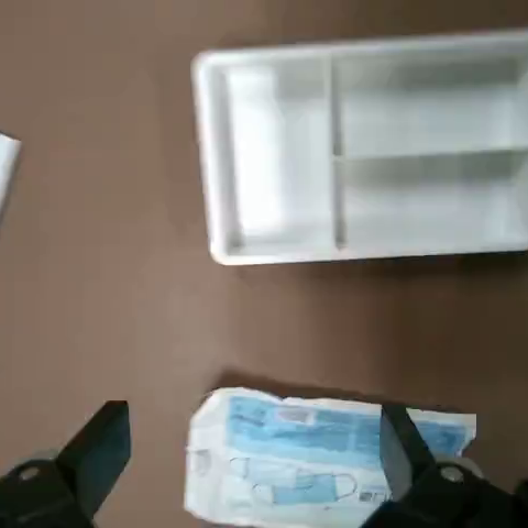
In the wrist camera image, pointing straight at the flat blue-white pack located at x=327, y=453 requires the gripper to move down.
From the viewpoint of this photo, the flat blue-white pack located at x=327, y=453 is 36.6 centimetres away.
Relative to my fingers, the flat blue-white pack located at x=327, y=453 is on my right.
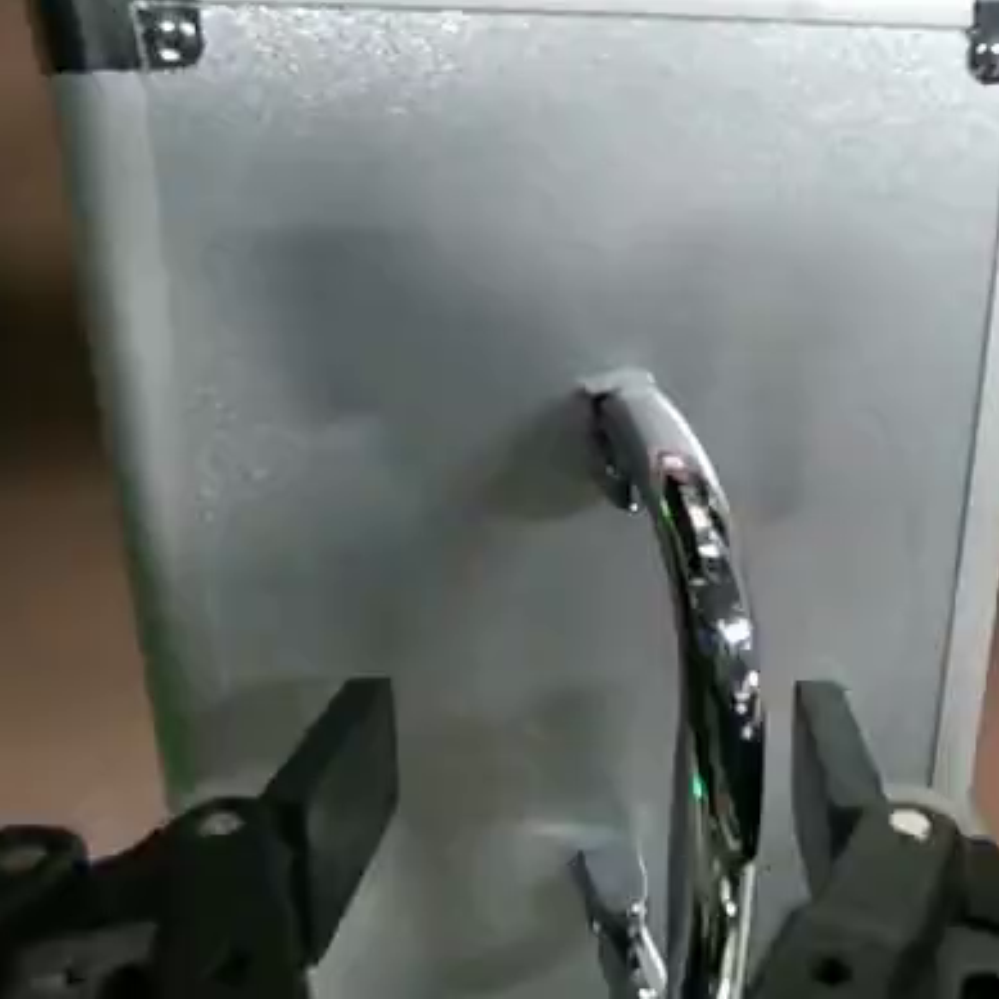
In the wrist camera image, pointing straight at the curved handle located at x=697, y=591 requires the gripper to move up.
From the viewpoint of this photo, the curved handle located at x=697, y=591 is 12.8 centimetres away.
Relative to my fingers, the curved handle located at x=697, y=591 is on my right.
